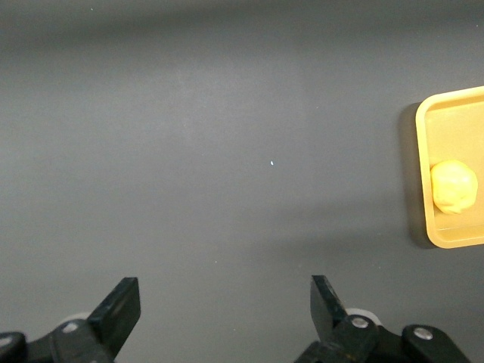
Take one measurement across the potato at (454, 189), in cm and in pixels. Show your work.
Real span ≈ 8.9 cm
Opposite edges: (452, 159), (457, 213)
Apparent span = √((457 − 452)² + (213 − 159)²) = 54 px
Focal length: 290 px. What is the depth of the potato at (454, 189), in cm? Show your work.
Distance = focal length × real span / apparent span = 290 × 8.9 / 54 = 47.8 cm
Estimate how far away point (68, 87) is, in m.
0.530
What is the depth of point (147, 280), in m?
0.569
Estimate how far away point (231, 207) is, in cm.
54.1
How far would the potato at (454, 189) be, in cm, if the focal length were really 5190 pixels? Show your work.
Distance = focal length × real span / apparent span = 5190 × 8.9 / 54 = 855.4 cm
